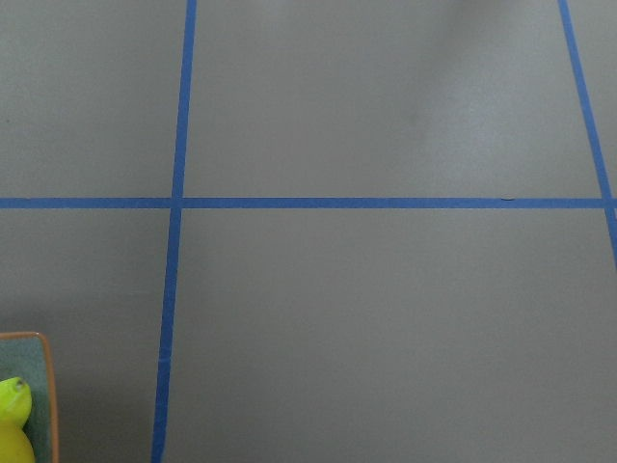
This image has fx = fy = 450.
Is point column 147, row 208 more distant from the camera than 26 in?
(1) Yes (2) No
Answer:
(2) No
Quick one: point column 270, row 49 nearer the lens than point column 603, row 377?
(1) Yes (2) No
Answer:
(2) No
How far apart, point to point, are point column 534, row 421 and point column 270, row 49?
(1) 4.1 in (2) 16.4 in (3) 8.2 in
Answer:
(2) 16.4 in
Does point column 31, row 95 lie farther from the camera than point column 534, row 421?
(1) No (2) Yes
Answer:
(2) Yes
Tell me the distance between the camera and point column 404, row 196.
(1) 16.4 in (2) 33.6 in
Answer:
(1) 16.4 in
How far away does point column 575, row 393 sit from the point where this was shot?
(1) 9.7 in (2) 22.2 in (3) 14.7 in
Answer:
(3) 14.7 in
Estimate, in the real 3D scene, the distance from point column 404, row 196 to point column 31, row 95.
(1) 30.0 in (2) 14.6 in (3) 7.1 in
Answer:
(2) 14.6 in
